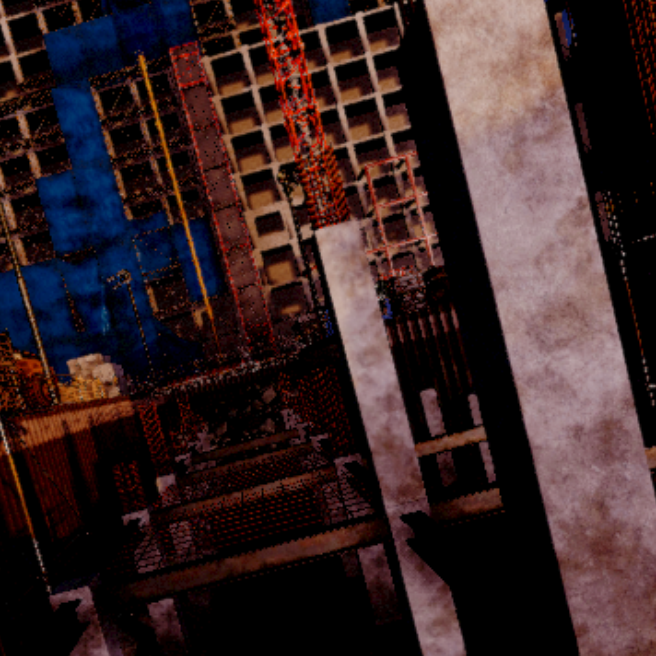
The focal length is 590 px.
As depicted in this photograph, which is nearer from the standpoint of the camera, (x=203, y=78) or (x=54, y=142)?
(x=203, y=78)

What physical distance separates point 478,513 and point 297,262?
5600 centimetres

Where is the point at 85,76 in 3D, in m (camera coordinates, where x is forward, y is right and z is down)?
(64.53, -26.16, -26.44)

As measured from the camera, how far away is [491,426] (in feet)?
12.8

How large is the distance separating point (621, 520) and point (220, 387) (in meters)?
52.0

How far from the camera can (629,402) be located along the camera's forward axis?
352 centimetres

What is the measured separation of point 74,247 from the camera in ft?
193

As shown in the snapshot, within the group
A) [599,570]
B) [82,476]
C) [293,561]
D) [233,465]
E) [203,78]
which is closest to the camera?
[599,570]

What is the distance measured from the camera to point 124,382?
38.5 meters

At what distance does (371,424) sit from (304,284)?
55640 mm

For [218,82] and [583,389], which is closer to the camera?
[583,389]

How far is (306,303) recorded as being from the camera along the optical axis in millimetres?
63565

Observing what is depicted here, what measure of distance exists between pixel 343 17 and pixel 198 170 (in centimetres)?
2244

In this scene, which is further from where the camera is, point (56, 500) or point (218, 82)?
point (218, 82)

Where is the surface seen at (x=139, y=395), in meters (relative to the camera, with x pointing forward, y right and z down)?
(39.05, -13.08, 4.66)

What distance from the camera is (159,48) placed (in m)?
65.9

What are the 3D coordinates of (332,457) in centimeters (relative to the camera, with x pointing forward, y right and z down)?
(1349, 7, 304)

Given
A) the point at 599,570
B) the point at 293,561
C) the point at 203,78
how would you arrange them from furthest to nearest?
1. the point at 203,78
2. the point at 293,561
3. the point at 599,570

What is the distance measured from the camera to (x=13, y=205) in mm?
61912

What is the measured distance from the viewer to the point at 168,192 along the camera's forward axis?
66556 mm

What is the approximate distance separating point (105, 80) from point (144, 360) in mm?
28713

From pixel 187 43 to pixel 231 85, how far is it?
608cm

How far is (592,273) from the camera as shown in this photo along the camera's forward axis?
355 cm
